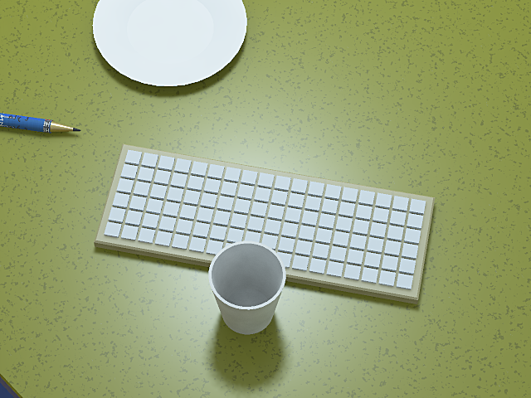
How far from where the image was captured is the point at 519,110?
1792 mm

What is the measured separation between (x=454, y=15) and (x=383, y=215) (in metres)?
0.304

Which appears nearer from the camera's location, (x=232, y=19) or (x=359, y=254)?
(x=359, y=254)

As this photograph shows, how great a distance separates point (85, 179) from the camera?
1742 millimetres

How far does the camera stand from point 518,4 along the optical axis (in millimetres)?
1870

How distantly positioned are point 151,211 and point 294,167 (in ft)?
0.567

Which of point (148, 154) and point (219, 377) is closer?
point (219, 377)

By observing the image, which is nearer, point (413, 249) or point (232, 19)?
point (413, 249)

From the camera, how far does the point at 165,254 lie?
1.680 metres

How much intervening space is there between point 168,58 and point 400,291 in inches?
15.95

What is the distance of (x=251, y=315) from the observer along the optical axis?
1.586 meters

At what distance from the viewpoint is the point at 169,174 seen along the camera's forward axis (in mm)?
1726

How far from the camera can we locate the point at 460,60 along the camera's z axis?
182.7 cm

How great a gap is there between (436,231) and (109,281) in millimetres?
364

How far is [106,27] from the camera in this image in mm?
1833

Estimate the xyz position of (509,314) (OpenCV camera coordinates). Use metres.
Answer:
(0.263, 0.124, 1.660)

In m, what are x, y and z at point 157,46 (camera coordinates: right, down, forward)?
(-0.128, -0.181, 1.830)
